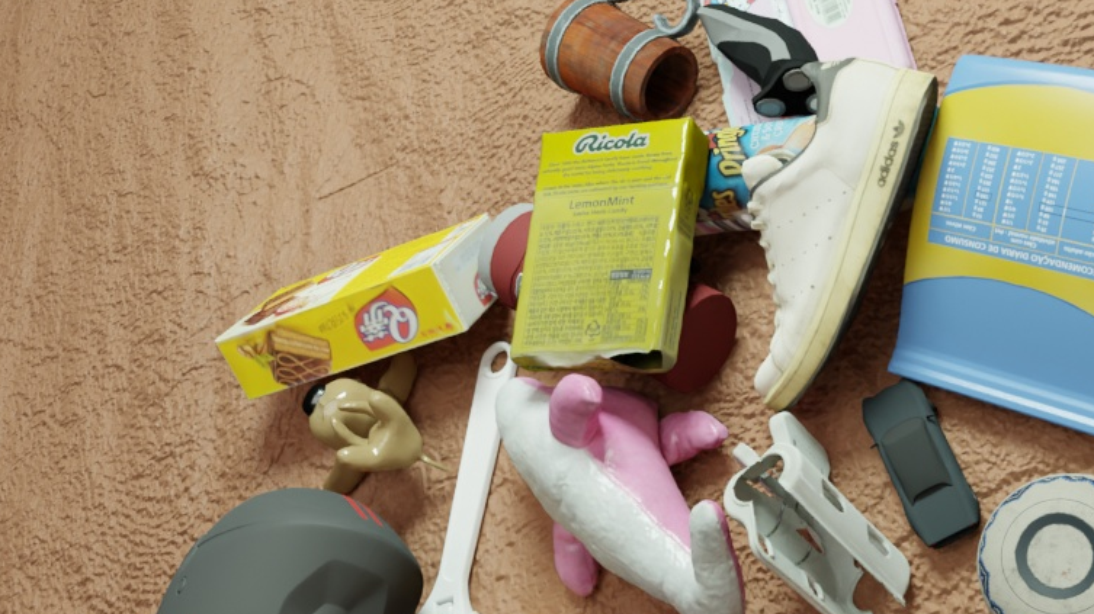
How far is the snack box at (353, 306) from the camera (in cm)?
109.4
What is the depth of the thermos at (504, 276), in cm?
99.2
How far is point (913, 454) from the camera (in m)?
0.814
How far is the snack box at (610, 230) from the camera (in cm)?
91.8
